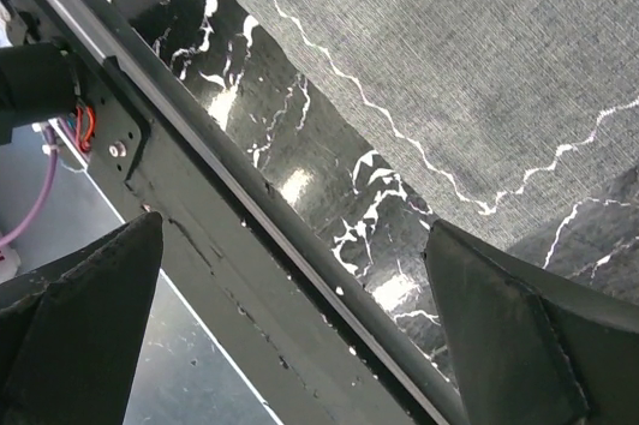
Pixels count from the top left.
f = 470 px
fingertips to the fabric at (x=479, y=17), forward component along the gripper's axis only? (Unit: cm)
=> 9.7
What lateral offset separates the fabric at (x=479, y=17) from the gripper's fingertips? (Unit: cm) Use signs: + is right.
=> 8.2
